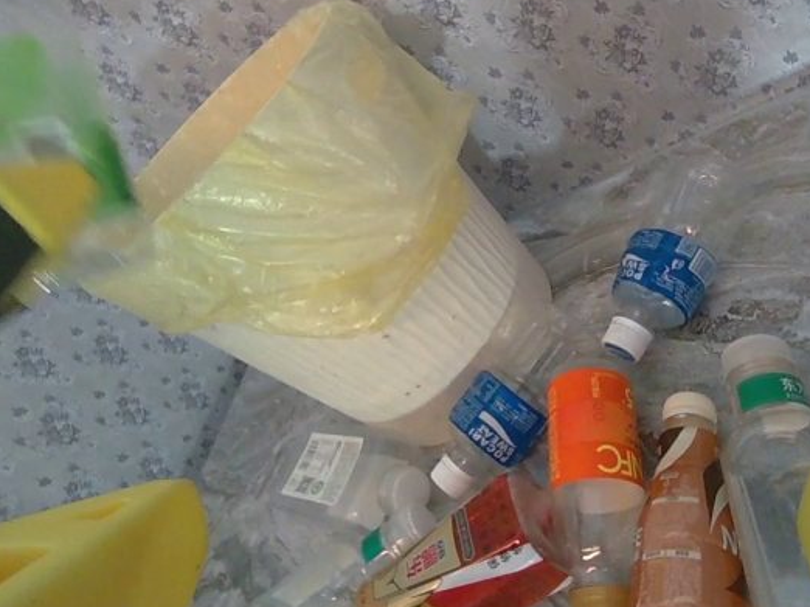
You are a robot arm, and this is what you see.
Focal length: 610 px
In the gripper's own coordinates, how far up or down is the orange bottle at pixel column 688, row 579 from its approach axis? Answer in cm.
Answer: 18.0 centimeters down
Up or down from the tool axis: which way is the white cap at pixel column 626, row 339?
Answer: down
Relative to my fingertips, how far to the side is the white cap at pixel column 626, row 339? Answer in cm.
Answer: 9.0 centimeters right
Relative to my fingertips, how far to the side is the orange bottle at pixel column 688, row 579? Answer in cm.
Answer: 9.0 centimeters right
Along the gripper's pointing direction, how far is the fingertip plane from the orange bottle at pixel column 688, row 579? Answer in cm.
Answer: 12.6 centimeters
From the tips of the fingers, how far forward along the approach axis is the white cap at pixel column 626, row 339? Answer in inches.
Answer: 11.5 inches
